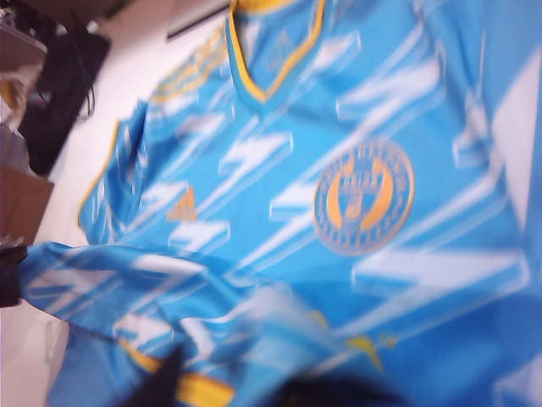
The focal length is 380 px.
### I want to know how far the yellow collar @ (271, 59) is from the camera. (Unit: cm)
I'd estimate 35.9 cm.

### When you look at this picture and think about how far things are from the camera, which would you say is nearer, the round crest @ (363, 197) or the spot at (158, 129)?
The round crest @ (363, 197) is closer to the camera.

### Check whether the distance from the camera to the spot at (454, 85) is below 10 cm.
nope

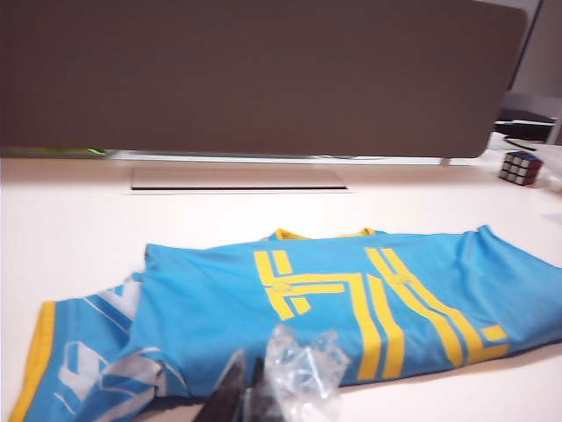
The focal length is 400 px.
### I want to know how far the jersey @ (351, 298) is from the camera. (Unit: cm)
I'd estimate 42.0 cm.

### When you look at this picture and think about how far things are from the camera, which would you say is nearer, the spot at (412, 334) or the spot at (19, 159)?
The spot at (412, 334) is closer to the camera.

### Check whether the distance from the camera to the spot at (299, 297) is below 80 cm.
yep

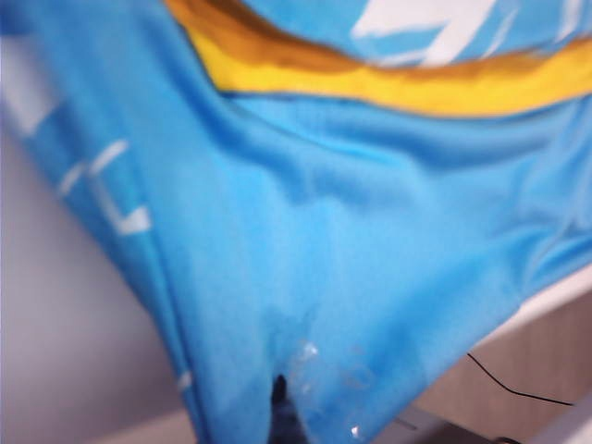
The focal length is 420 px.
### I want to know how far the spot at (287, 420) is from the camera. (Unit: cm)
I'd estimate 8.2 cm.

### When you look at this picture and think about how far things are from the camera, which would you say is nearer, the spot at (74, 391) or the spot at (293, 428)?
The spot at (293, 428) is closer to the camera.

### Check whether the distance from the camera to the spot at (73, 364) is below 30 cm.
yep

